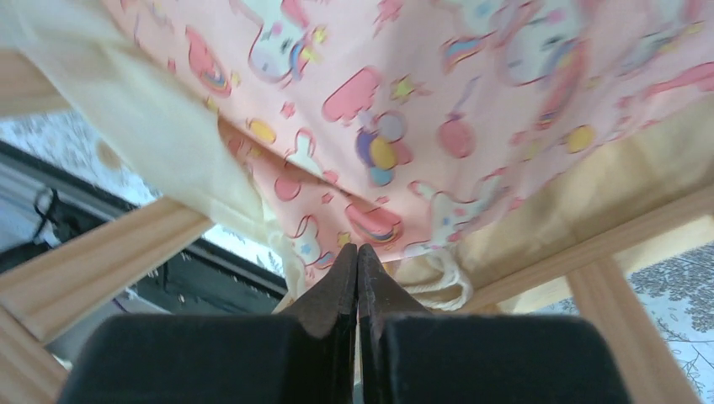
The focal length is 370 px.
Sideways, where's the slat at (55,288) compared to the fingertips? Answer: left by 10.9 cm
